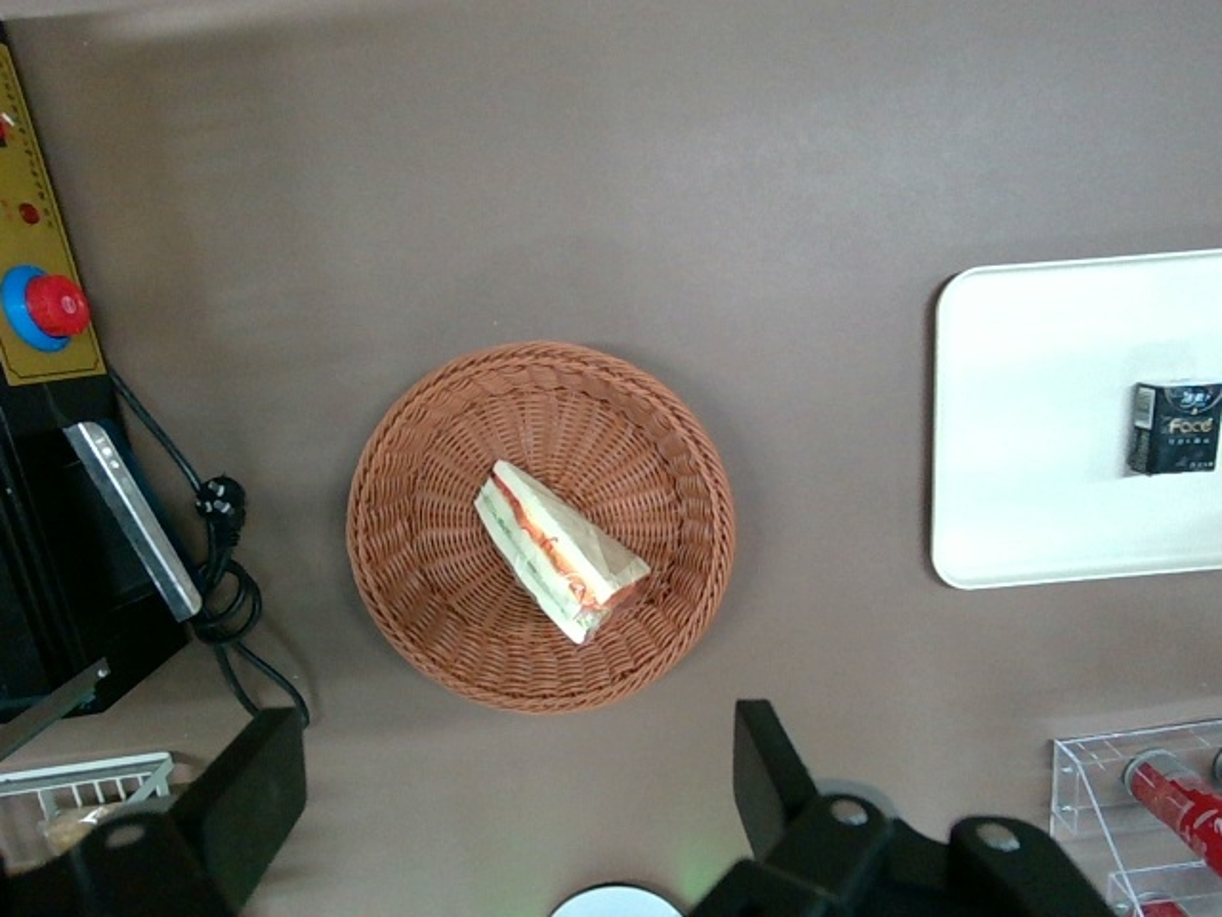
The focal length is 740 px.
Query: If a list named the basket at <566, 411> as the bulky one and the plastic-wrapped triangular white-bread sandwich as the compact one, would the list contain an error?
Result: no
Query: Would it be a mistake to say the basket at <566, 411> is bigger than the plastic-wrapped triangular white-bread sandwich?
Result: no
